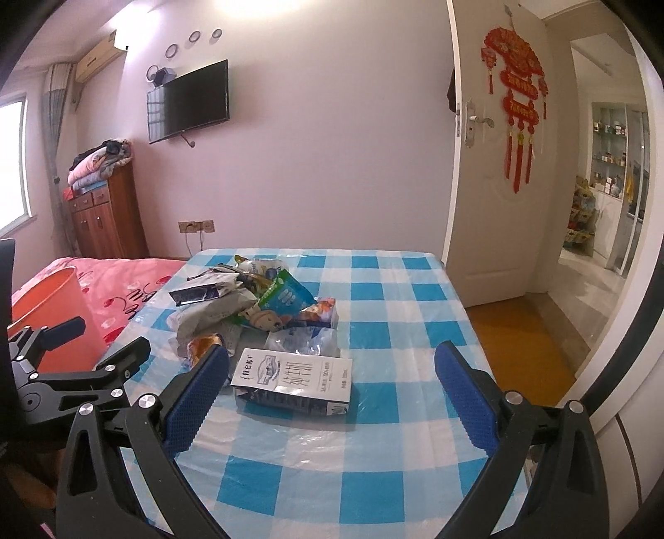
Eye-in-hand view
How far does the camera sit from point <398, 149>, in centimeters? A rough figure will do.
Approximately 133 centimeters.
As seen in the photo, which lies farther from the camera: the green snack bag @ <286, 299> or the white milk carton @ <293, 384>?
The green snack bag.
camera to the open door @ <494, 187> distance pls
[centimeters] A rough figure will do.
Approximately 104 centimeters.
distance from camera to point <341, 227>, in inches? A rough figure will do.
Approximately 63 inches.
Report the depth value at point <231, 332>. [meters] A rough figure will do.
Approximately 0.34 meters.
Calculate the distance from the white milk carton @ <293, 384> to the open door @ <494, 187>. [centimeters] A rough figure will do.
Approximately 128 centimeters.
